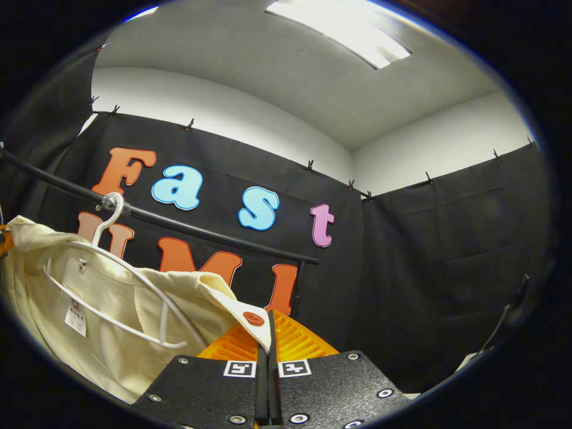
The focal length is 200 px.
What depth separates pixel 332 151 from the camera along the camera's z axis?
2.516m

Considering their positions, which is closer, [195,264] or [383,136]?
[195,264]

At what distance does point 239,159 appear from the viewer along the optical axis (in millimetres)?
1045

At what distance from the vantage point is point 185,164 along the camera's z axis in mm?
870

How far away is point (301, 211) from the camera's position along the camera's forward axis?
1.122 m

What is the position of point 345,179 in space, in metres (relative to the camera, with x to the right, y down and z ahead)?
(0.814, -0.538, 2.447)

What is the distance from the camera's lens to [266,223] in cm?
97.7

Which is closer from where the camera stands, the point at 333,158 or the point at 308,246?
the point at 308,246

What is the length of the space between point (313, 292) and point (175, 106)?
7.145 feet

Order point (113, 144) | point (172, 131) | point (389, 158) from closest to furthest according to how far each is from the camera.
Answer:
point (113, 144) < point (172, 131) < point (389, 158)

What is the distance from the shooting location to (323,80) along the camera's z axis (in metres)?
1.689

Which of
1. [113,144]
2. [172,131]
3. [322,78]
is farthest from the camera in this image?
[322,78]

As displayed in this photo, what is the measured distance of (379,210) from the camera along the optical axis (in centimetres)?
138.9

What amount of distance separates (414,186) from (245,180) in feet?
4.037

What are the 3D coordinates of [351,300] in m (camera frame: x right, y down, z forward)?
(0.462, 0.646, 1.115)

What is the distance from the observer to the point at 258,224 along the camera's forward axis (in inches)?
37.59

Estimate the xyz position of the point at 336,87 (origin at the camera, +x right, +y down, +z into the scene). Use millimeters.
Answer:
(661, -1702, 1752)

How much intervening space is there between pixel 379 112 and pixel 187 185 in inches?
96.10

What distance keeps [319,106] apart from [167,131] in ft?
6.325

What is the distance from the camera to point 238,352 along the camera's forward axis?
0.075 metres

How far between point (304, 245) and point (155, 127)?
121.1 centimetres

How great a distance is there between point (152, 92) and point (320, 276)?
240.1cm

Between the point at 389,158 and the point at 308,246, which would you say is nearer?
the point at 308,246
